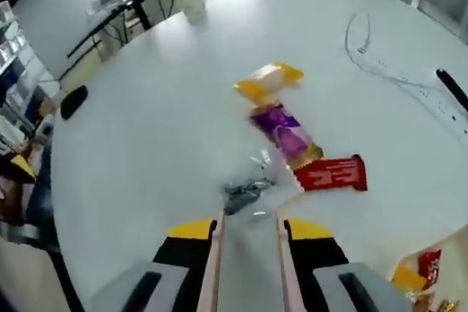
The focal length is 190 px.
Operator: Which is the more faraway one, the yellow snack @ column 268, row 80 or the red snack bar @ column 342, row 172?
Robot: the yellow snack
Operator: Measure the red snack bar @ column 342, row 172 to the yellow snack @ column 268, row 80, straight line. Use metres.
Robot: ~0.130 metres
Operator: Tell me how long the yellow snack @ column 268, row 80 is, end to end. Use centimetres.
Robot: ~7.0 centimetres
